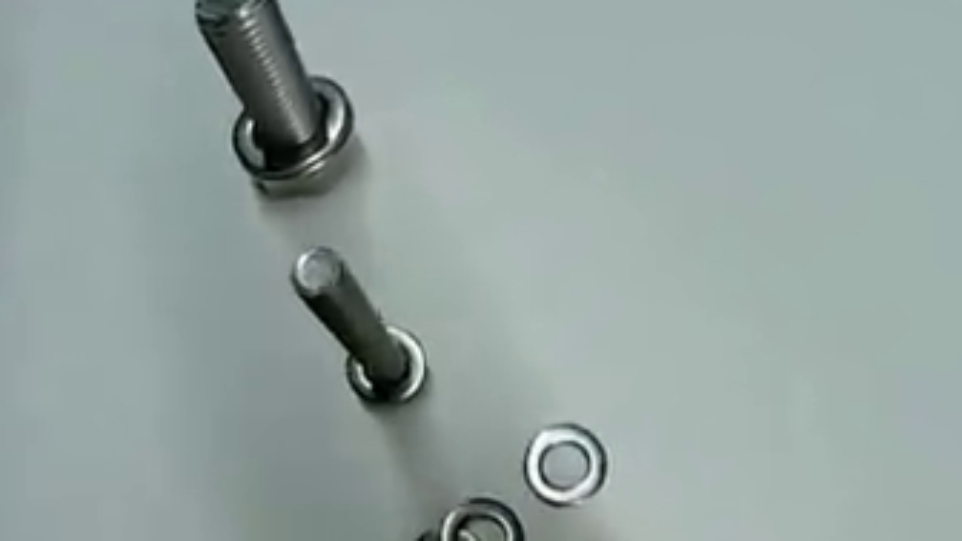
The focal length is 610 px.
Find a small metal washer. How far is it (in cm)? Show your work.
Location: (559, 436)
Edge pixels: (525, 465), (605, 465)
Span in the image = 605 - 525 = 80 px
True span ≈ 1.9 cm
Depth = focal length × true span / span in the image = 610 × 1.9 / 80 = 14.5 cm
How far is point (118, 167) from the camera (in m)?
0.19
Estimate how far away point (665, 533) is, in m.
0.13
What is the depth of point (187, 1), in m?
0.23
